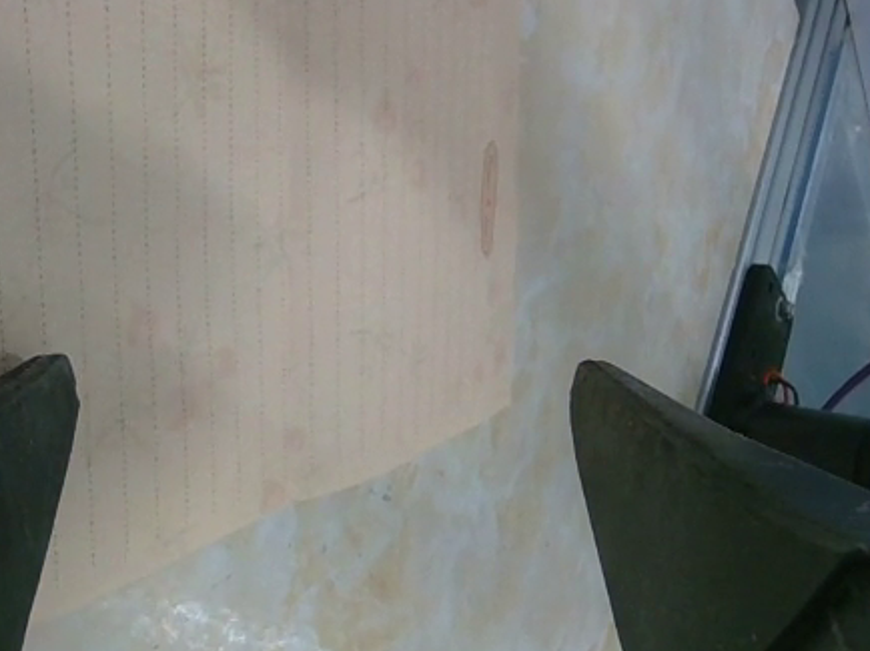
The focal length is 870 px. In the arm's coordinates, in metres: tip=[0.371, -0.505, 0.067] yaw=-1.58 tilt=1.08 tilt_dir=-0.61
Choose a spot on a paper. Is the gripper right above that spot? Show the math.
Paper: pixel (145, 83)
Where the gripper would land: (166, 358)
Gap right in the image ≈ -0.008 m
Gap up in the image ≈ 0.055 m
Image right, in the arm's axes = (cos(yaw), sin(yaw)) = (cos(-1.58), sin(-1.58)) = (-0.009, -1.000)
Image up, in the arm's axes = (-sin(yaw), cos(yaw)) = (1.000, -0.009)
Move = gap right * image right + gap up * image up = -0.008 * (-0.009, -1.000) + 0.055 * (1.000, -0.009) = (0.055, 0.008) m
Target = tip + move = (0.371, -0.505) + (0.055, 0.008) = (0.426, -0.497) m
Distance to move = sqrt(0.055^2 + 0.008^2) = 0.056 m
Lined up (within 0.02 m)? 0.056 >= 0.02, so no
